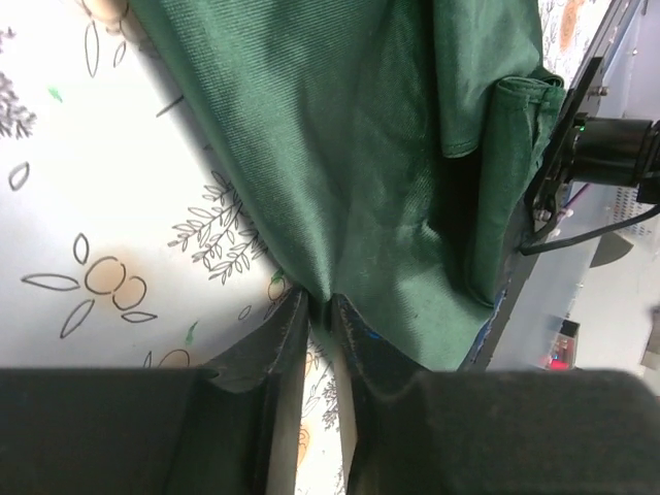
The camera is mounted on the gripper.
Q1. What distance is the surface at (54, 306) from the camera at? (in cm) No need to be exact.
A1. approx. 9 centimeters

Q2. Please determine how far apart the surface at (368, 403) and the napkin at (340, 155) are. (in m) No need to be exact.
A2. approx. 0.11 meters

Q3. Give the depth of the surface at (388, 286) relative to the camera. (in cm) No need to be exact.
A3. approx. 18 centimeters

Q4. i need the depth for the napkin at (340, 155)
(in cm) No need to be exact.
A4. approx. 15 centimeters

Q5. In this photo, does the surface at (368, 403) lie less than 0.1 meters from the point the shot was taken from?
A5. yes

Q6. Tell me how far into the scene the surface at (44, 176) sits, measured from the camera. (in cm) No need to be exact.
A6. approx. 8 centimeters

